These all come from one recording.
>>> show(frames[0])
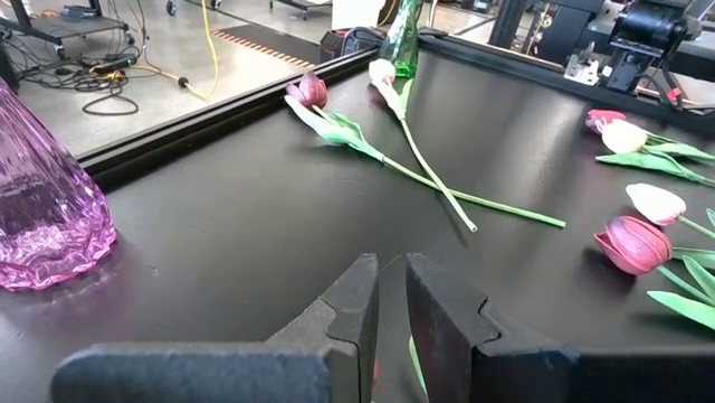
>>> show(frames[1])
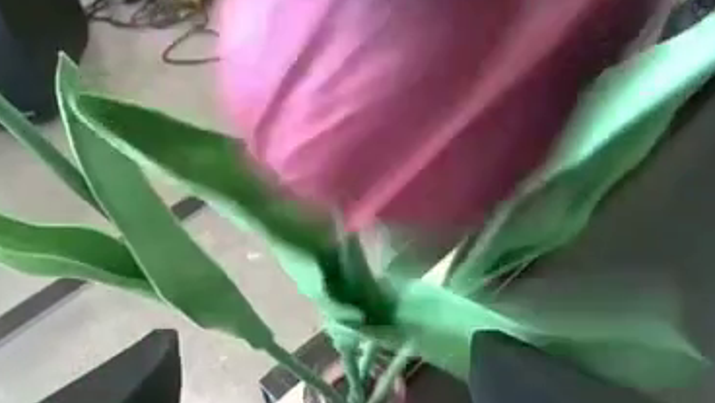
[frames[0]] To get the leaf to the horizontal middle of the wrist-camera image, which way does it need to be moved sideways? left
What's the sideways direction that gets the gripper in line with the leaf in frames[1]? left
